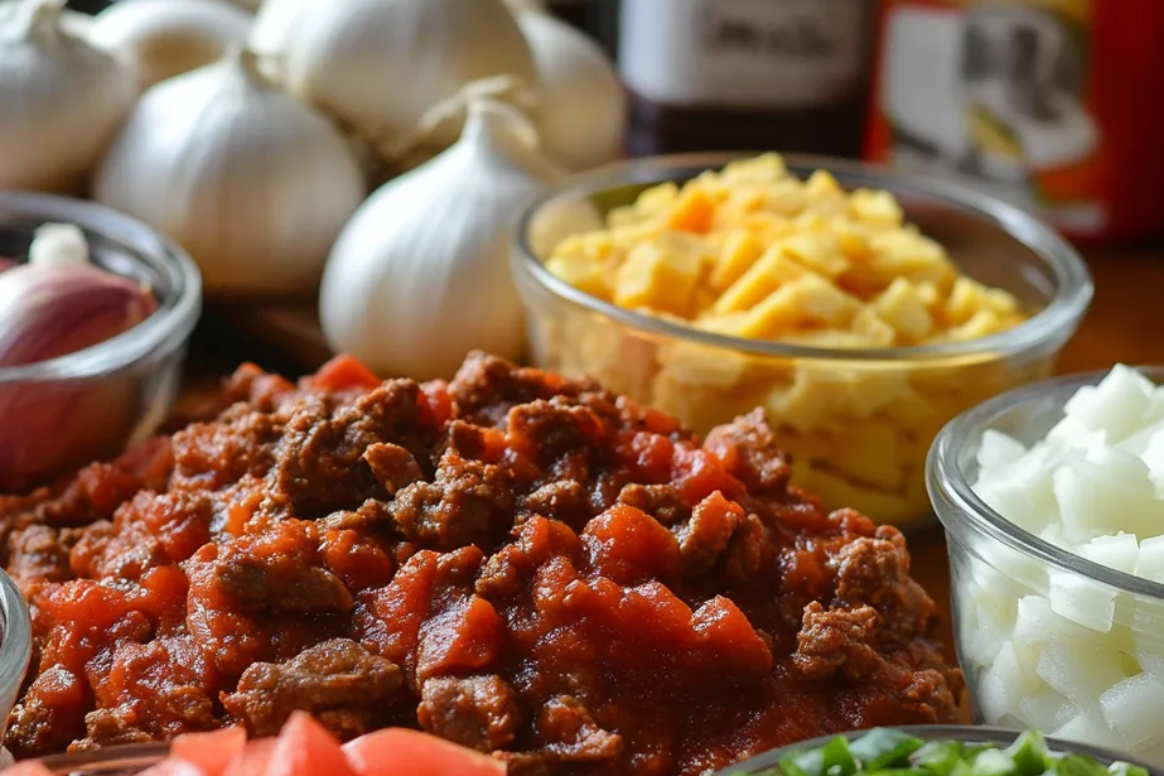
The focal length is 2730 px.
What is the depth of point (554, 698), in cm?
47.9
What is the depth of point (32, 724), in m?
0.49
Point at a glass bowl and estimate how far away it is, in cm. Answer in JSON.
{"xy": [812, 388], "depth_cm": 56.4}
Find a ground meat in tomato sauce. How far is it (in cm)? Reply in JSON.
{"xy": [467, 586], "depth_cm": 49.0}
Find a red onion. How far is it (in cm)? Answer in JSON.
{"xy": [24, 408], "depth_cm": 56.1}
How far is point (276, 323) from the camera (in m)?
0.65
